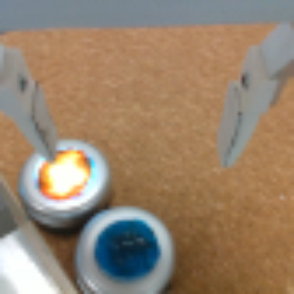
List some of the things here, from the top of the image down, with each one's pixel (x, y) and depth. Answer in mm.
- silver jar with orange light: [68, 190], 270 mm
- white jar with blue lid: [124, 250], 244 mm

